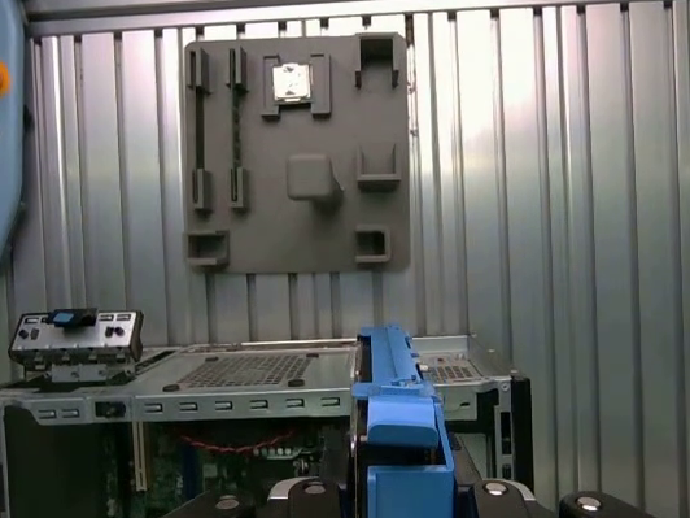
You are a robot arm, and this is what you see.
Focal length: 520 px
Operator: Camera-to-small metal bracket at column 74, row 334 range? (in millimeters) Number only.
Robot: 363
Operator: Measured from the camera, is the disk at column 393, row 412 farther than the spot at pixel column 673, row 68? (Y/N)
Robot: N.
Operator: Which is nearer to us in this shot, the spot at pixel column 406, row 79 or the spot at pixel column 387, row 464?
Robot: spot at pixel column 387, row 464
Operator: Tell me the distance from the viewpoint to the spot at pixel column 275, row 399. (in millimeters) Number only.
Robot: 312
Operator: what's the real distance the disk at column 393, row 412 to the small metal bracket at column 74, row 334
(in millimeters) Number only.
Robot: 308
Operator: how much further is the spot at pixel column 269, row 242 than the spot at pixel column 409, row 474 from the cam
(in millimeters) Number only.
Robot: 357
